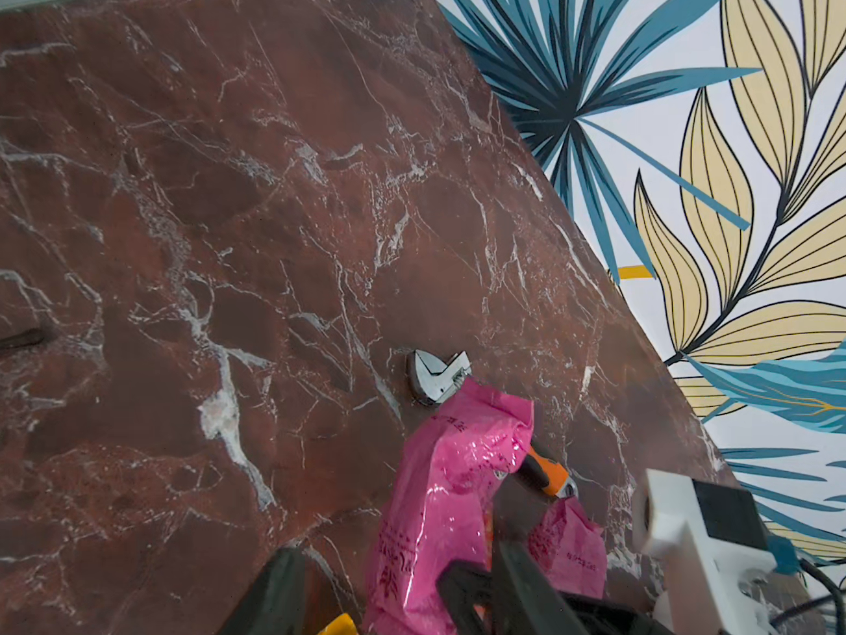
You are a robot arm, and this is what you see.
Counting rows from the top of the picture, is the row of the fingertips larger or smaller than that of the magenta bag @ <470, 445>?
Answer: Larger.
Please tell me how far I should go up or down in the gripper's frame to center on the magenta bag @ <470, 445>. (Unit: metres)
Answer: Down: 0.052 m.
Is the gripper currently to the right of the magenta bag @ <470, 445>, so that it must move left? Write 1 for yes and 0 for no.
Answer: 0
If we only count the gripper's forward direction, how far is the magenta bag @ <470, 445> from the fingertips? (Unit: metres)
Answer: About 0.090 m.
